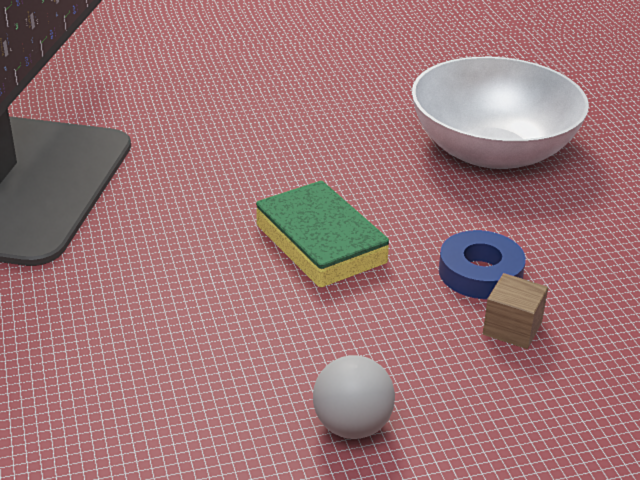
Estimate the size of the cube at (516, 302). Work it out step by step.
Actual span ≈ 5.0 cm
Edges: (505, 341), (524, 279)
Span in pixels = √((524 − 505)² + (341 − 279)²) = 65 px
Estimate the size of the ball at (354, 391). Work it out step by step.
Actual span ≈ 5.6 cm
Edges: (354, 355), (354, 438)
Span in pixels = 438 − 355 = 83 px
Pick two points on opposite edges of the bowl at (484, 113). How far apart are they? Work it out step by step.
Actual span ≈ 16.4 cm
Edges: (416, 113), (586, 113)
Span in pixels = 586 − 416 = 170 px
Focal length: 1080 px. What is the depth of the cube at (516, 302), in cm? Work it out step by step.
Distance = focal length × actual span / span in pixels = 1080 × 5.0 / 65 = 83.1 cm
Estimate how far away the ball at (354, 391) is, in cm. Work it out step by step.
Distance = focal length × actual span / span in pixels = 1080 × 5.6 / 83 = 72.9 cm
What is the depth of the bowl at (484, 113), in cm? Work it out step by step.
Distance = focal length × actual span / span in pixels = 1080 × 16.4 / 170 = 104.2 cm
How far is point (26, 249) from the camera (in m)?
0.902
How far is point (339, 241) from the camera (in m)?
0.894
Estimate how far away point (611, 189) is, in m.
1.014
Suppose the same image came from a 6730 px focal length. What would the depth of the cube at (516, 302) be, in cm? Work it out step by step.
Distance = focal length × actual span / span in pixels = 6730 × 5.0 / 65 = 517.7 cm
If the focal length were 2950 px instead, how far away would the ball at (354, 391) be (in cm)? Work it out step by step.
Distance = focal length × actual span / span in pixels = 2950 × 5.6 / 83 = 199.0 cm
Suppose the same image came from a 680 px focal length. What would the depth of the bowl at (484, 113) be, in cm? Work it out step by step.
Distance = focal length × actual span / span in pixels = 680 × 16.4 / 170 = 65.6 cm
